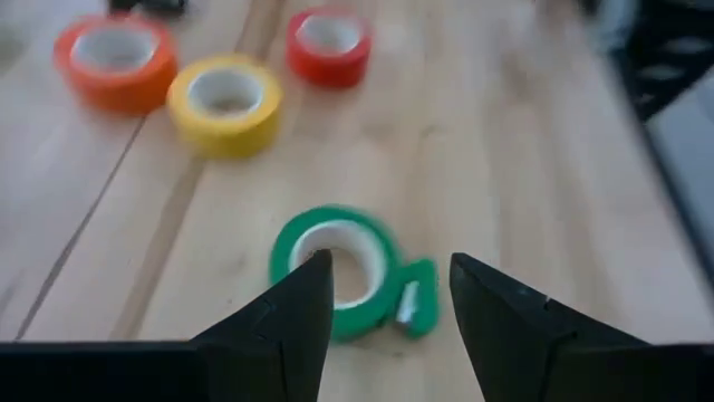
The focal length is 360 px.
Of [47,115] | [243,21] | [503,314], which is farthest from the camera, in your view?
[243,21]

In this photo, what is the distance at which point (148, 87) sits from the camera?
7.92 inches

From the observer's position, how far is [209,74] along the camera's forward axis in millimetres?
210

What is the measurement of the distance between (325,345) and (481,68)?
27.8 centimetres

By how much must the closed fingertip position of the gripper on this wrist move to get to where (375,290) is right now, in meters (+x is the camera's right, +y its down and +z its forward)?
(-0.003, 0.019, 0.051)

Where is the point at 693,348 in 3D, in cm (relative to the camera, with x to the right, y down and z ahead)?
(3.4, 1.5, 3.7)

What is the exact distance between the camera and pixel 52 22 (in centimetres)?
22.8

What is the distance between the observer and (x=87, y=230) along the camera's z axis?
16.8 cm

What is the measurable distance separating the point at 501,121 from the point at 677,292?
0.513ft

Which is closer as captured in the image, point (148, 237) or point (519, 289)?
point (519, 289)

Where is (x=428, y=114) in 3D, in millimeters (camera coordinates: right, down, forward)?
(49, -64, 257)

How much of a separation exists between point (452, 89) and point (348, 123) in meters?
0.10

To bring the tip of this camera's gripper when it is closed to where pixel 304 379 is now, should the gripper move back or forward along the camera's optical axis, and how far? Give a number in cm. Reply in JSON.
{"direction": "back", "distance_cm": 3.5}

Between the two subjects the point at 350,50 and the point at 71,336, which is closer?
the point at 71,336

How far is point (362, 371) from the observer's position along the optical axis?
0.16 metres

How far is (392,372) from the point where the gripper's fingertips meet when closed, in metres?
0.08

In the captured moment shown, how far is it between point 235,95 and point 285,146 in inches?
1.76

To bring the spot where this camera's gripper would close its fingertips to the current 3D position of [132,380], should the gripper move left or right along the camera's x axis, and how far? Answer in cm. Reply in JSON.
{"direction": "left", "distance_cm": 3.3}

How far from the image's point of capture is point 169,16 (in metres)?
0.25

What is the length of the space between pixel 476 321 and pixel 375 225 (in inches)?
3.76

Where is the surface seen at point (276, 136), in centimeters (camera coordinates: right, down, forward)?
(-5.1, -4.1, 21.9)

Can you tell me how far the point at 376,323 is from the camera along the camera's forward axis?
0.17m

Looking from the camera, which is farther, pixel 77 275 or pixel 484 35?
pixel 484 35

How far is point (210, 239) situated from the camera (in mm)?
178

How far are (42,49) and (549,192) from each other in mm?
331

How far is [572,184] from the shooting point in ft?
0.83

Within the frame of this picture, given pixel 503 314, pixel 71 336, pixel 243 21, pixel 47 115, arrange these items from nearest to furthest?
pixel 503 314, pixel 71 336, pixel 47 115, pixel 243 21
